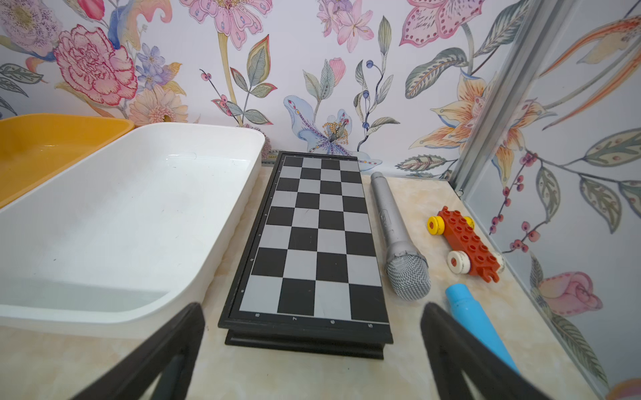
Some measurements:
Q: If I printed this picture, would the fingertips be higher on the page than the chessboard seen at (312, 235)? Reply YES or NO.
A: NO
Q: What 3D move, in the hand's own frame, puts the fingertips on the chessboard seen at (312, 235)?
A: left: 0.4 cm; down: 8.8 cm; forward: 17.4 cm
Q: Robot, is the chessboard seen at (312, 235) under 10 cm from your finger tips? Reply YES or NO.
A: NO
